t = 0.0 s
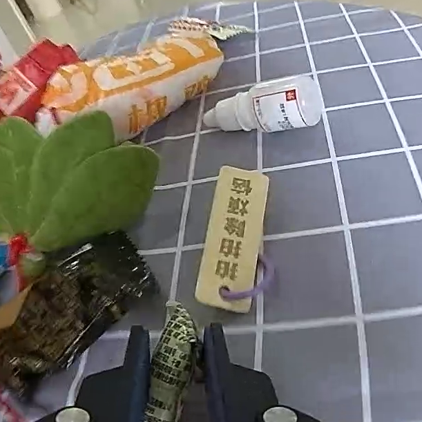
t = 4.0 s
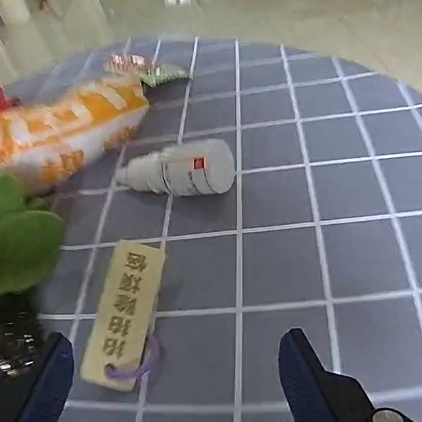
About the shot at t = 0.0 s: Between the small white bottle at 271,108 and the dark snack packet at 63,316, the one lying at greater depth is the small white bottle.
